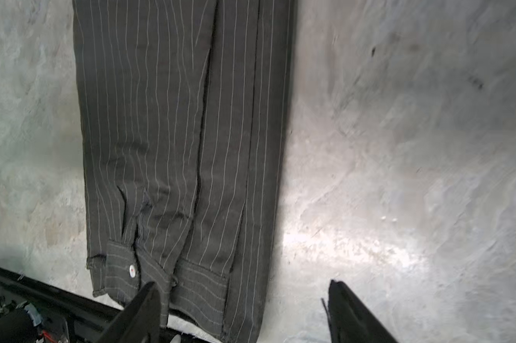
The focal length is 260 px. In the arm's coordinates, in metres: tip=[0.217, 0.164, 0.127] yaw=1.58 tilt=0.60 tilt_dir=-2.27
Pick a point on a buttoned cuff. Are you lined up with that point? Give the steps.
Buttoned cuff: pixel (122, 269)
Where the gripper would land if it went straight down: (310, 202)
Error right in the image ≈ -0.204 m
Error up in the image ≈ -0.096 m
Image right, in the arm's axes = (cos(yaw), sin(yaw)) = (cos(1.58), sin(1.58)) = (-0.009, 1.000)
Image up, in the arm's axes = (-sin(yaw), cos(yaw)) = (-1.000, -0.009)
Move = error right * image right + error up * image up = -0.204 * (-0.009, 1.000) + (-0.096) * (-1.000, -0.009) = (0.098, -0.203) m
Target = tip + move = (0.217, 0.164) + (0.098, -0.203) = (0.315, -0.039) m
Length of the move = sqrt(0.098^2 + (-0.203)^2) = 0.225 m
Lined up (within 0.02 m)? 0.225 >= 0.02, so no
